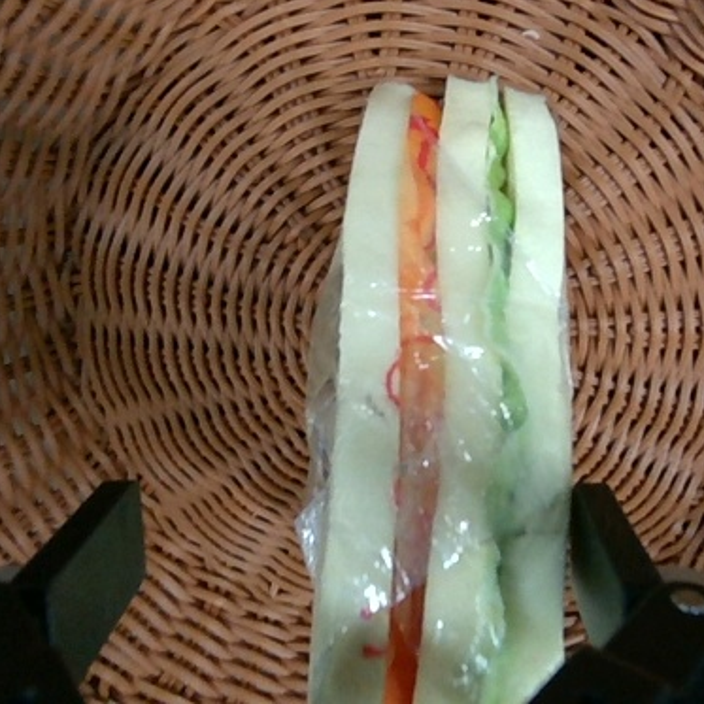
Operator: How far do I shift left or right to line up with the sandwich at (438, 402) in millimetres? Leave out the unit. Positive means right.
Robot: 16
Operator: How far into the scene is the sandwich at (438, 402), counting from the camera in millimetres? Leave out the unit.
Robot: 142
